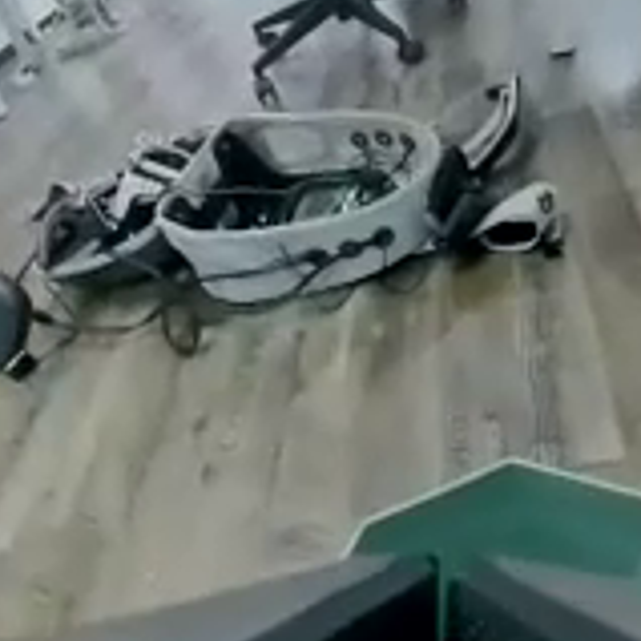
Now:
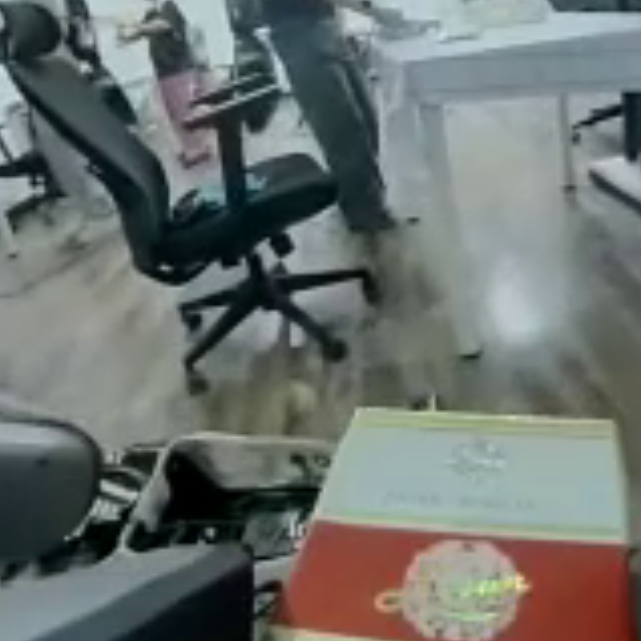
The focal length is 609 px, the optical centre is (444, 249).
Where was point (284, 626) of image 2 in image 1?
on the gripper
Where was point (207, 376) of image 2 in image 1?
[276, 82]
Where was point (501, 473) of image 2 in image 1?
moved
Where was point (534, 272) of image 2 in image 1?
out of view
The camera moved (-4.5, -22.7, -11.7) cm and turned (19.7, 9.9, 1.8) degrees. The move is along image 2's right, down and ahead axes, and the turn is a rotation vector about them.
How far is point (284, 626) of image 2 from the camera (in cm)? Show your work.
Same point in image 1: it moves with the camera, so can't triangulate
Depth by eye ≈ 8.4 cm
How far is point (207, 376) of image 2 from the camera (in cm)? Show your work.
Same point in image 1: (276, 82)
Lens distortion: too large to triangulate
Depth by eye ≈ 158.3 cm
